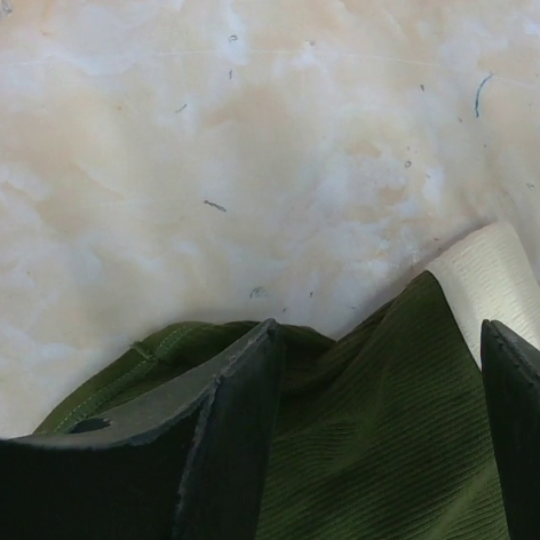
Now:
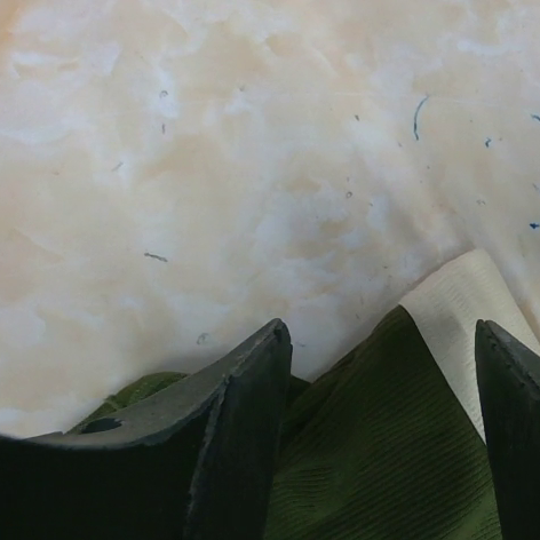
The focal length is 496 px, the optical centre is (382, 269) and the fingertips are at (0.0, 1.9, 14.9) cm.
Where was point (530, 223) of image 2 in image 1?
out of view
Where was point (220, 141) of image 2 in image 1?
[286, 94]
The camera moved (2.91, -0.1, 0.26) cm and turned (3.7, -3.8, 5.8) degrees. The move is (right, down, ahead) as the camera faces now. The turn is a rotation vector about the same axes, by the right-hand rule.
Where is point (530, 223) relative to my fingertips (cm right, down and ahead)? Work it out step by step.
In image 1: out of view, so can't triangulate
Depth: about 18.4 cm
Right of the camera = (x - centre x) * depth / focal length = (530 - 382) * 18.4 / 496 = 5.5 cm
Down from the camera = (y - centre y) * depth / focal length = (223 - 269) * 18.4 / 496 = -1.7 cm
Offset = (right, down, depth) - fingertips = (5.5, -1.7, 18.4) - (0.0, 1.9, 14.9) = (5.5, -3.6, 3.5) cm
Is that point where the fingertips would close? no
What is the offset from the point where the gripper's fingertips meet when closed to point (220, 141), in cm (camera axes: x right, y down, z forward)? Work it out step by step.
In image 1: (286, 94)
Lens distortion: small
With the camera's turn undone = (286, 94) rotated by (-3.7, 3.8, -5.8) degrees = (306, 140)
Shift in x = 306 - 220 = 86 px
Pixels from centre = 306 - 382 = -76 px
Depth = (focal length * move right - pixels from centre * move ahead) / shift = (496 * 2.91 - (-76) * 0.26) / 86 = (1443.36 - (-19.76)) / 86 = 1463.12 / 86 = 17.0 cm
Right of the camera = (x - centre x) * depth / focal length = (220 - 382) * 17.0 / 496 = -5.6 cm
Down from the camera = (y - centre y) * depth / focal length = (141 - 269) * 17.0 / 496 = -4.4 cm
Offset = (right, down, depth) - fingertips = (-5.6, -4.4, 17.0) - (0.0, 1.9, 14.9) = (-5.6, -6.3, 2.1) cm
Is that point where the fingertips would close? no
